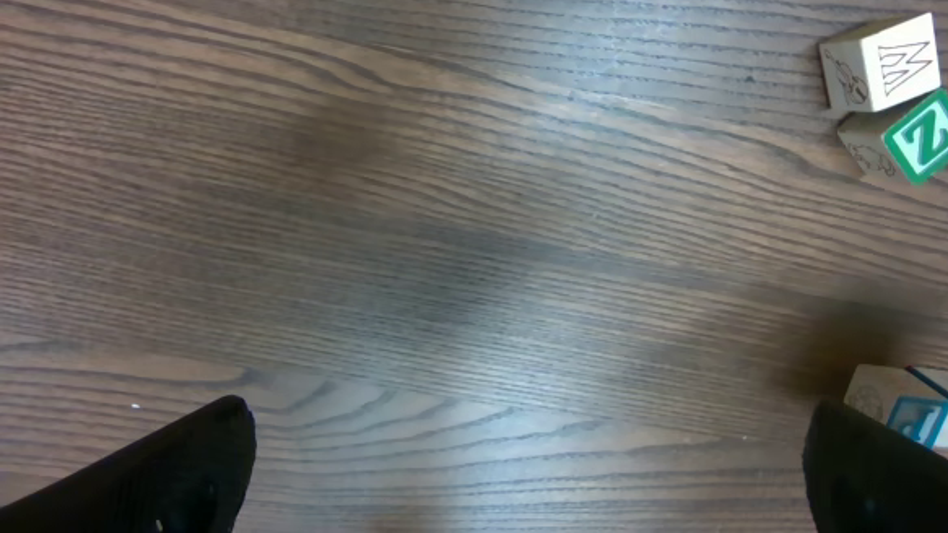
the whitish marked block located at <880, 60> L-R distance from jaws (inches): 5.6 to the right
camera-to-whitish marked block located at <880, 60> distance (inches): 8.1
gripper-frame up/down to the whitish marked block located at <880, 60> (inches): 1.8 up
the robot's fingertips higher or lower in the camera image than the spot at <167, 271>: lower
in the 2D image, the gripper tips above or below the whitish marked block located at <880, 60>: below
